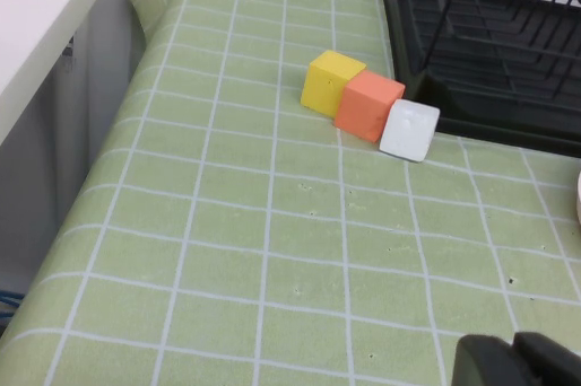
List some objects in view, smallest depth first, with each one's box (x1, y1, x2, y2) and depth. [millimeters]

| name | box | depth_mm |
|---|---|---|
| white cube | [380, 99, 440, 161] | 488 |
| orange cube | [333, 70, 405, 143] | 498 |
| yellow cube | [301, 51, 366, 117] | 518 |

